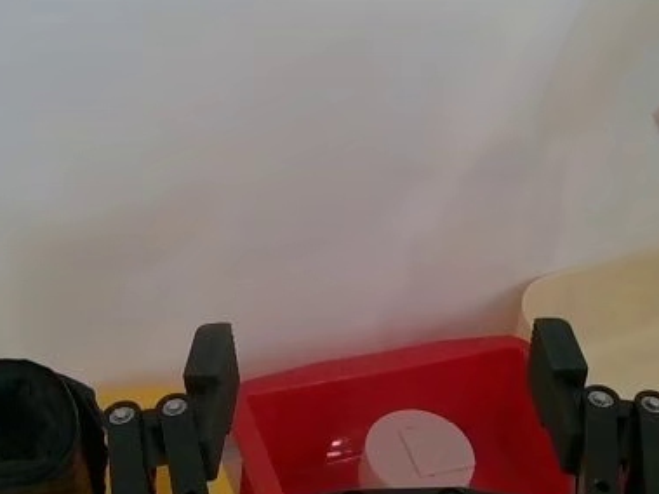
**Question:** How far off is the spot at 37,239 from whoever took this picture?
**Answer:** about 11.4 inches

**Question:** Which of the two, the spot at 630,350 or the spot at 409,51, is further from the camera?
**Answer:** the spot at 630,350

**Question:** What distance is the spot at 326,467 from the camera at?
**Answer:** about 14.9 inches

**Question:** The spot at 173,134 is how far from the spot at 409,51?
**Answer:** about 4.6 inches

